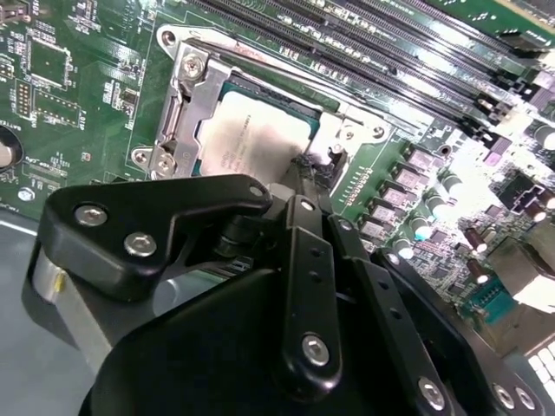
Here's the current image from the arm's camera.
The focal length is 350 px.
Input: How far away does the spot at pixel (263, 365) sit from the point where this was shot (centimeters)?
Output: I'd say 6.4 cm.
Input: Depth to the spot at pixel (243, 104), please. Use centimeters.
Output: Close to 13.9 cm.
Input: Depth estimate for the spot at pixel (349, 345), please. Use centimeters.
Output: Its depth is about 7.7 cm.
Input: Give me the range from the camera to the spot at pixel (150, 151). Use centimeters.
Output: It's 16.0 cm away.
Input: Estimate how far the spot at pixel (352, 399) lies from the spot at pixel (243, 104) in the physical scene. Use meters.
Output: They're about 0.111 m apart.
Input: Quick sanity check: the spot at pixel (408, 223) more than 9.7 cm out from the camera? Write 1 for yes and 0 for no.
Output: 1
